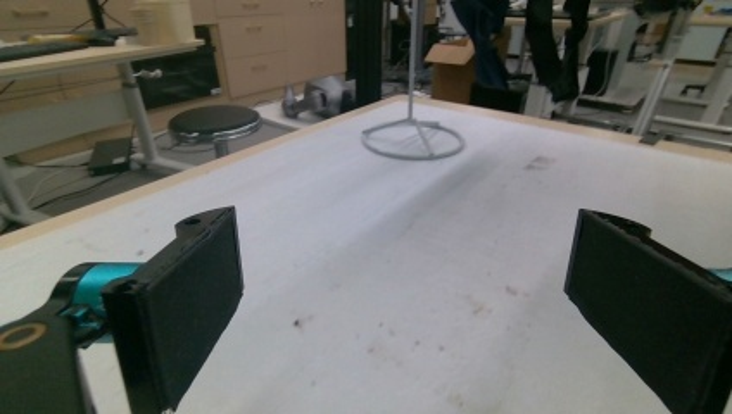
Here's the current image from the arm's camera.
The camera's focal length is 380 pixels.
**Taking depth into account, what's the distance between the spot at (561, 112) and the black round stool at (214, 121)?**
2.229 metres or so.

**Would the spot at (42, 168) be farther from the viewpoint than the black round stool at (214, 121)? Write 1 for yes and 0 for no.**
1

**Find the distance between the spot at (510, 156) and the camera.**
Its depth is about 0.465 metres.

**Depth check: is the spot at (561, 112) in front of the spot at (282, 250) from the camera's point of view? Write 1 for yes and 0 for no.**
0

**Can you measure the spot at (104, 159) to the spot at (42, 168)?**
It comes to 0.344 metres.

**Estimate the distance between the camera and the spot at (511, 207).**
Depth: 0.358 metres.

